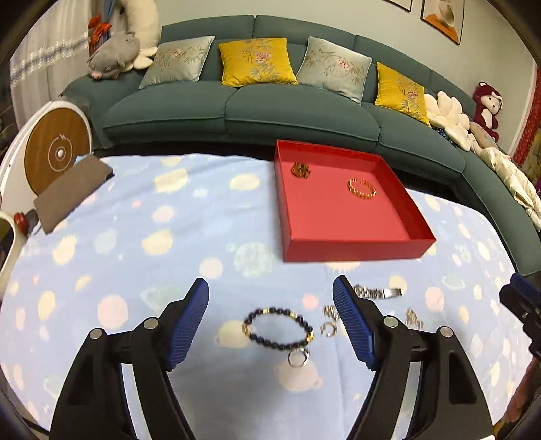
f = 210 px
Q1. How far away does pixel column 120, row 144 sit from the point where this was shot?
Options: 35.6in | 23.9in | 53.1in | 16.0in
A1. 35.6in

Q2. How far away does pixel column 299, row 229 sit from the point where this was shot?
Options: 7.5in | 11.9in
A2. 11.9in

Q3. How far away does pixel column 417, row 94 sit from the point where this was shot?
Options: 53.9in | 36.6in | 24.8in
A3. 36.6in

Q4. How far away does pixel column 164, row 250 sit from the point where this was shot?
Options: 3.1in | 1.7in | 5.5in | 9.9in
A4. 9.9in

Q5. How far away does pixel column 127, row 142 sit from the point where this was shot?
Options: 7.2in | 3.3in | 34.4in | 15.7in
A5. 34.4in

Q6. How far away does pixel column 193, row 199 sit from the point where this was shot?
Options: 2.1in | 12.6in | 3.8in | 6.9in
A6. 12.6in

